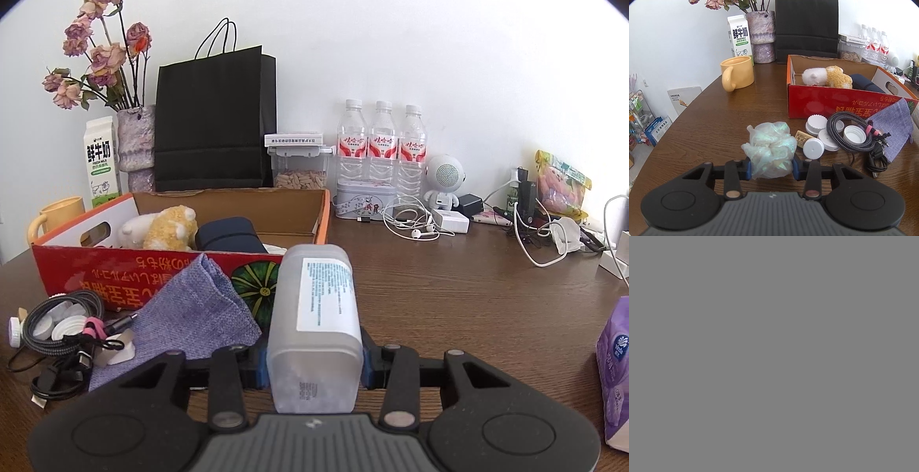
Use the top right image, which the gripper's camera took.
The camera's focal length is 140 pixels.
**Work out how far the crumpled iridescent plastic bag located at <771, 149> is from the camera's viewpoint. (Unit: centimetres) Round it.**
approx. 12cm

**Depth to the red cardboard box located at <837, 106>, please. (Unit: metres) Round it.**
approx. 0.22m

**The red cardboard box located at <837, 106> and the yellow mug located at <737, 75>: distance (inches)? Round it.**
approx. 10in

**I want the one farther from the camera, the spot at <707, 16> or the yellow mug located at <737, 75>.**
the spot at <707, 16>

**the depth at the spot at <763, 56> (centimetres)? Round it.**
approx. 54cm

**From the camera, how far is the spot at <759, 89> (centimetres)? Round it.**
approx. 36cm

